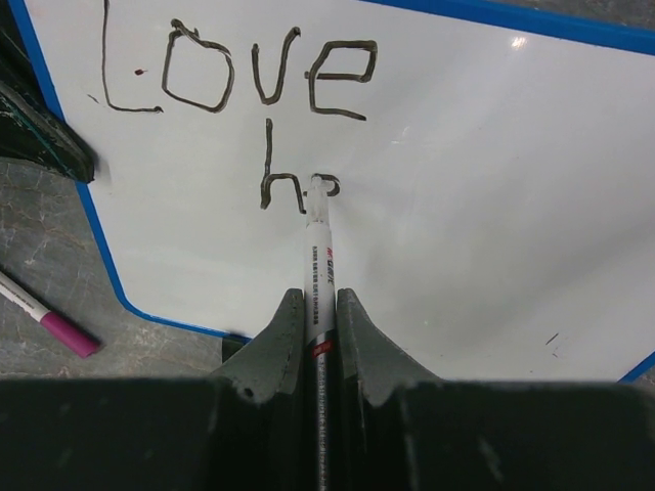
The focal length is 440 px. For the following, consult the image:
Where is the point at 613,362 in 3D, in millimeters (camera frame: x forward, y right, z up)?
(229, 150, -62)

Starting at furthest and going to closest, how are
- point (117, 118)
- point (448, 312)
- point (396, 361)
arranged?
point (448, 312) → point (117, 118) → point (396, 361)

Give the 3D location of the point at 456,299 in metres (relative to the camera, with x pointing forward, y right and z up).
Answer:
(0.217, 0.064, -0.026)

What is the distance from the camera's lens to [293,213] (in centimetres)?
19.7

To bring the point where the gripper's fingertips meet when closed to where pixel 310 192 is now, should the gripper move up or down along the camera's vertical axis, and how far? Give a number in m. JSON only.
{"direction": "up", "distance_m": 0.039}

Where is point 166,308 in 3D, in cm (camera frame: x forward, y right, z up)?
(26.7, -9.8, -3.8)

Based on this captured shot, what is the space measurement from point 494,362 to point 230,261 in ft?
0.51

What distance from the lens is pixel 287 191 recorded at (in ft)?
0.62

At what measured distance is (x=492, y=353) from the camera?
24.1 centimetres

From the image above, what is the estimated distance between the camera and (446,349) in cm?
24.7

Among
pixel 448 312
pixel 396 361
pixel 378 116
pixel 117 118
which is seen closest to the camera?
pixel 396 361

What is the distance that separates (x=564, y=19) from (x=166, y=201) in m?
0.17

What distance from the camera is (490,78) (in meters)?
0.14

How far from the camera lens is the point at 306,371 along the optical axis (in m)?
0.08

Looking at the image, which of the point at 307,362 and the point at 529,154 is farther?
the point at 529,154

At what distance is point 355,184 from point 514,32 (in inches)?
3.01

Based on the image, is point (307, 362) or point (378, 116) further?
point (378, 116)

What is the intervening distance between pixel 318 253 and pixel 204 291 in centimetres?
13.5

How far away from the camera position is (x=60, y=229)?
30.8 centimetres

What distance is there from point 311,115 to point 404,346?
0.15 meters

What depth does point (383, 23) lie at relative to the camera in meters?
0.14

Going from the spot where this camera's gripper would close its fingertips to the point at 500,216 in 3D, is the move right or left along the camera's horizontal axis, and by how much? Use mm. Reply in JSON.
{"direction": "right", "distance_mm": 71}

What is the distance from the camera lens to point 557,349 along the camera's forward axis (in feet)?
0.75

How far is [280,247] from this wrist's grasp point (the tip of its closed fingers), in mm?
69

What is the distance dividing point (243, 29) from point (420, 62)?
0.06m

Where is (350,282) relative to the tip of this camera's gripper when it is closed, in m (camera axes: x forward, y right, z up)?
(0.073, 0.012, -0.001)
